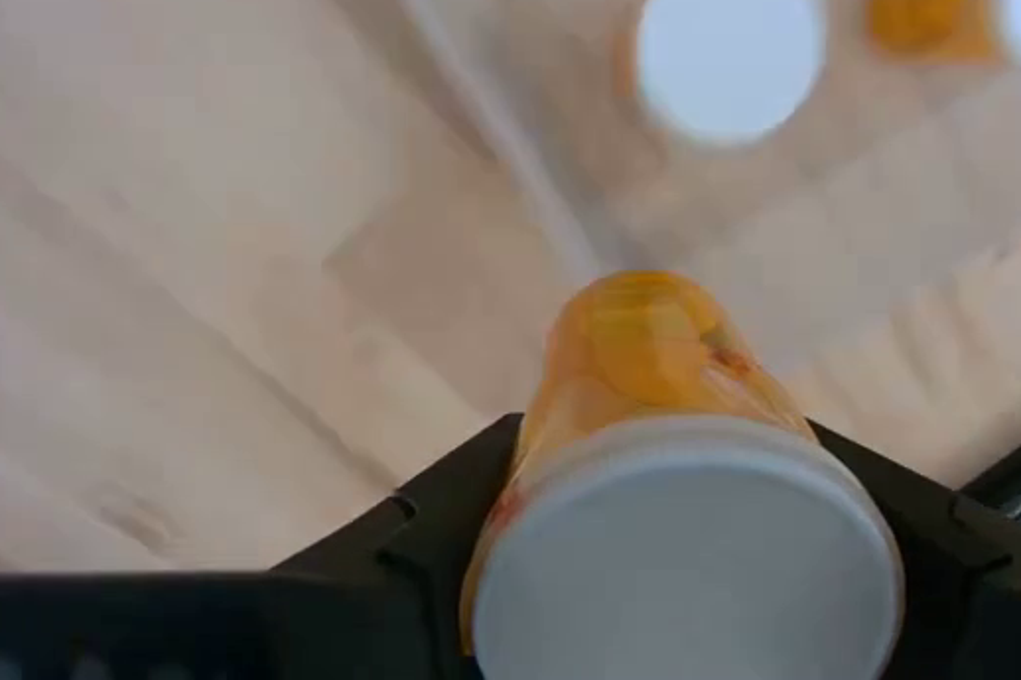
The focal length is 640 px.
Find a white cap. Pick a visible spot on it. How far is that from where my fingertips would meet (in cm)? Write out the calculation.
Where the fingertips would meet: pixel (662, 437), depth: about 10.9 cm
White cap: pixel (690, 562), depth: about 6.3 cm
Forward = object depth - fingertip depth = 6.3 - 10.9 = -4.6 cm
Right of the fingertips: about -0.2 cm
Down from the fingertips: about 0.5 cm
Straight-line distance = sqrt(forward^2 + right^2 + down^2) = sqrt((-4.6)^2 + (-0.2)^2 + 0.5^2) = 4.6 cm
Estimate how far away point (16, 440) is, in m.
0.233
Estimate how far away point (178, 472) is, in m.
0.245
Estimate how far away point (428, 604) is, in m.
0.060
